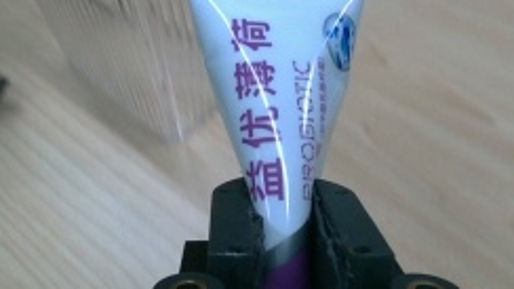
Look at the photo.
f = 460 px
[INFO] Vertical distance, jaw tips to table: 112 millimeters
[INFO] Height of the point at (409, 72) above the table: 0 millimeters
